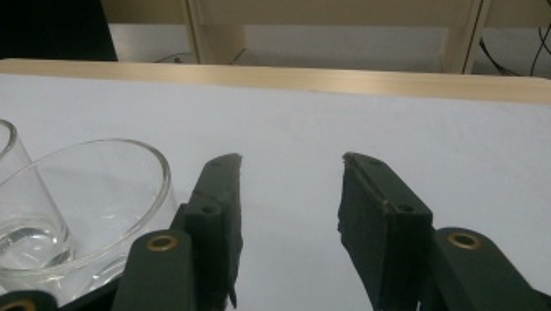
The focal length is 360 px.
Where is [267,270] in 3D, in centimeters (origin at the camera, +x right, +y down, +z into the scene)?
(-0.5, 6.4, 20.0)

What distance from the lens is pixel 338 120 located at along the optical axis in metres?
0.321

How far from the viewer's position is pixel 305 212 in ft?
0.768

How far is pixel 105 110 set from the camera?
0.367 metres

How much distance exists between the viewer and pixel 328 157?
0.279m

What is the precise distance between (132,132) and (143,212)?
0.585 ft

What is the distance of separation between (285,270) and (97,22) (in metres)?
1.503

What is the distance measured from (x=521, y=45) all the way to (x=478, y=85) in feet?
6.550

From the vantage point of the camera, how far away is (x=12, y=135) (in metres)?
0.172

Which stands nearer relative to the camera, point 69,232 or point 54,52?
point 69,232

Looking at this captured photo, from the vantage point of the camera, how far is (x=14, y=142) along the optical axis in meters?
0.167

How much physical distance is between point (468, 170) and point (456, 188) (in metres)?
0.023

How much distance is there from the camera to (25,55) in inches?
51.13

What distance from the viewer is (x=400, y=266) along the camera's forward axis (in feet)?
0.244

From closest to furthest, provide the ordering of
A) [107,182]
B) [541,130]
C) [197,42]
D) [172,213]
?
[172,213], [107,182], [541,130], [197,42]

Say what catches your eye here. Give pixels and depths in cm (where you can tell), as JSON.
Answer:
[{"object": "white mat", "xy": [421, 140], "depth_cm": 28.8}, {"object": "glasses", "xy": [64, 208]}]

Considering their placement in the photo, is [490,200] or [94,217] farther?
[490,200]

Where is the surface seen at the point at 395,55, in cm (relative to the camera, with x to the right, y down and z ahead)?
(67.5, -56.4, 207.8)
